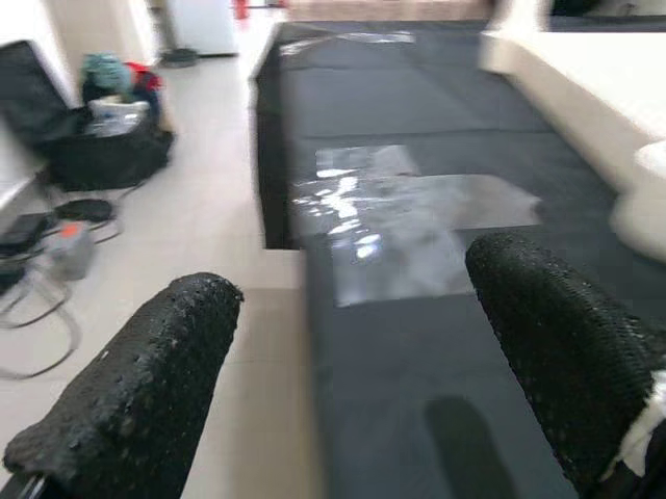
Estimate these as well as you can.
What's the range from the camera to the spot at [624, 181], in inches?

9.8

Give me the depth of the spot at [352, 414]. Measure in inches.

5.1

What's the as-the-crow-flies distance from the spot at [352, 336] to the spot at [392, 16], in inches?

49.9

How far is the spot at [556, 449] away from the spot at [352, 414], in inches?

2.7

Along the optical axis, what's the offset from the spot at [352, 336] to the spot at [342, 182], in inches?

3.8

What's the length of the vector from the spot at [624, 181] to the spot at [210, 358], in inches?

10.2

Depth comparison between the spot at [392, 16] and the spot at [210, 358]: which is farther?

spot at [392, 16]

